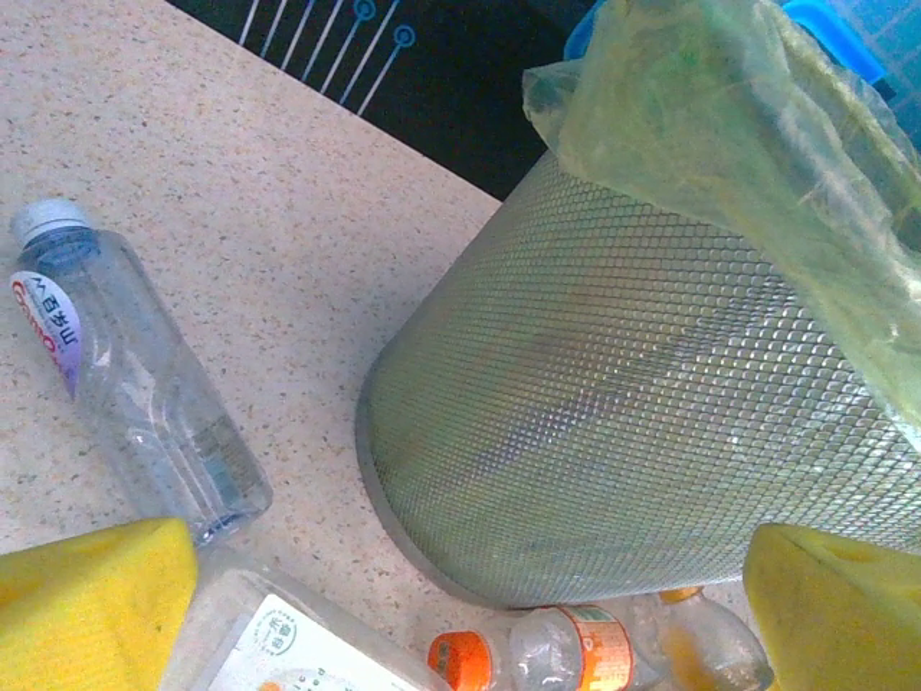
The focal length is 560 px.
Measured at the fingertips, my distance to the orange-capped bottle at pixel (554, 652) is 24 cm.
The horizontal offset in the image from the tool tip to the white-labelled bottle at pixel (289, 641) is 7 cm left.
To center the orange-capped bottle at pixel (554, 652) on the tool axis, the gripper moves 5 cm right and 20 cm down.
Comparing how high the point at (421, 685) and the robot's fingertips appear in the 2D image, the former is lower.
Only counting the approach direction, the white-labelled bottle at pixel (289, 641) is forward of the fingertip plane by 8 cm.
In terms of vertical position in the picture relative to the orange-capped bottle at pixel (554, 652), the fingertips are further up.
